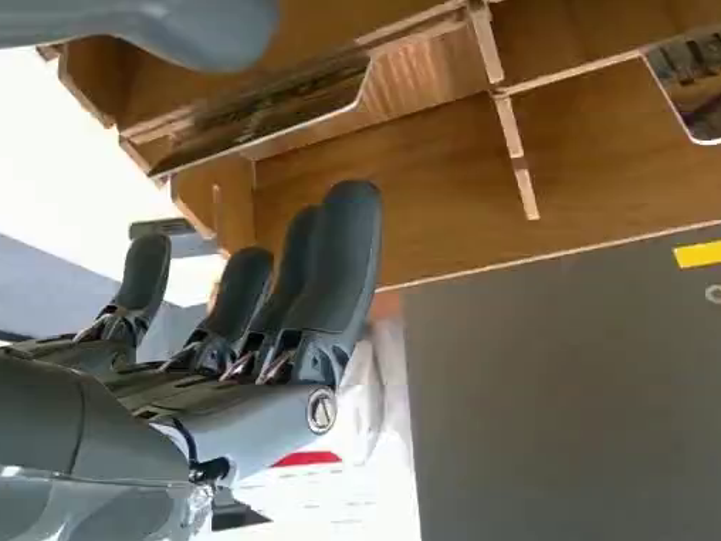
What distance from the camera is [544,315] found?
33.7 centimetres

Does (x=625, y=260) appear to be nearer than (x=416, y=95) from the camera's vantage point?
No

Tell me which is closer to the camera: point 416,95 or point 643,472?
point 416,95

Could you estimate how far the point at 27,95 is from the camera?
0.968 ft

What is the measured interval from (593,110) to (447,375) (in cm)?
16.9

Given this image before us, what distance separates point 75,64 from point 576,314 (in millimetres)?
267

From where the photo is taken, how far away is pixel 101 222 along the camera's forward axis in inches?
17.84

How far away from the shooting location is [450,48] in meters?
0.201

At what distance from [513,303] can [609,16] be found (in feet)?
0.675

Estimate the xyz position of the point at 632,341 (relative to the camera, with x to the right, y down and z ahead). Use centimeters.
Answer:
(13.0, 3.4, 31.8)

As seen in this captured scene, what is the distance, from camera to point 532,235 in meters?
0.199

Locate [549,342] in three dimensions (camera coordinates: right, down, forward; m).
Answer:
(0.094, 0.036, 0.329)

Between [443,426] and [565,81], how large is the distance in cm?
18.0

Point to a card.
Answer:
(261, 117)

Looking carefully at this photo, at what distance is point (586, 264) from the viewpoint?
0.345 metres

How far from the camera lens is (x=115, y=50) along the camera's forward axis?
0.175 m

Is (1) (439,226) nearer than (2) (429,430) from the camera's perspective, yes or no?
Yes

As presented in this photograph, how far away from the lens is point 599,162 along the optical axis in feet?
0.657
